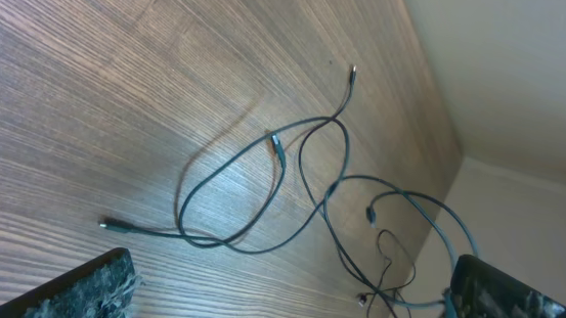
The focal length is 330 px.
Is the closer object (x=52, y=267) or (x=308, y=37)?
(x=52, y=267)

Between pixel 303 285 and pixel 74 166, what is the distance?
42.2 centimetres

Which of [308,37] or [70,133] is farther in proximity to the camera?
[308,37]

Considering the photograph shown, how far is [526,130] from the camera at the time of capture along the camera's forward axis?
0.706 meters

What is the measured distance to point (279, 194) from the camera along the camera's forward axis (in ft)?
1.551

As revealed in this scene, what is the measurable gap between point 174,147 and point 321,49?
0.769ft

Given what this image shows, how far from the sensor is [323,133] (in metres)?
0.499

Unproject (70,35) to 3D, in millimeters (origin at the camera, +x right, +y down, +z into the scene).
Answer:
(-163, -95, 257)

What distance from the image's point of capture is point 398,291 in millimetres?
928

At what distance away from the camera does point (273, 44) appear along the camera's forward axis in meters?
0.387

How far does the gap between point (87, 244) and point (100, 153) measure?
0.289 feet

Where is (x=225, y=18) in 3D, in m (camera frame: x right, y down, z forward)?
(-0.058, -0.143, 0.338)

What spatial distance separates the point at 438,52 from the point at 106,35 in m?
0.578

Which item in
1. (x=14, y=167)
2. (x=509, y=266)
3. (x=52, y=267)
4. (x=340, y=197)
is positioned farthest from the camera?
(x=509, y=266)

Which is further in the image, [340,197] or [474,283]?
[340,197]

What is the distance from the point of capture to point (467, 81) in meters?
0.659

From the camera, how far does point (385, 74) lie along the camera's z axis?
0.561m

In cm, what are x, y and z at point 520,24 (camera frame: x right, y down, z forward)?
(35.9, -20.4, 47.7)

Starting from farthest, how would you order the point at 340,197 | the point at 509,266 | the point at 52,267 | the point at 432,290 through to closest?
1. the point at 432,290
2. the point at 509,266
3. the point at 340,197
4. the point at 52,267

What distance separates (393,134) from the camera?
2.106 ft

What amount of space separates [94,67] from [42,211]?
0.126m

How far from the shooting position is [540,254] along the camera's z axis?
31.79 inches

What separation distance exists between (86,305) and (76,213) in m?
0.261
